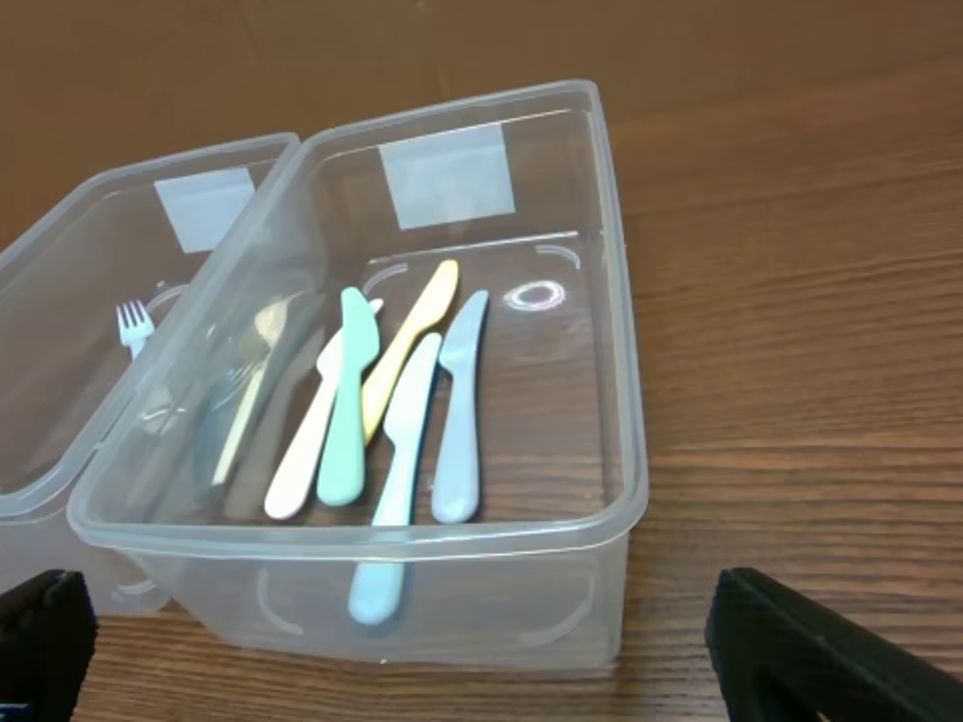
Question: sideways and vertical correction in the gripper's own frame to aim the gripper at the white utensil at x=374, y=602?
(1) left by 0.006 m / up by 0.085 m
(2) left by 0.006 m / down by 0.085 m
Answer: (2) left by 0.006 m / down by 0.085 m

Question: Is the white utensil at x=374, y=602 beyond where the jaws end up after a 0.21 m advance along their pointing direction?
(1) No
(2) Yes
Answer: (1) No

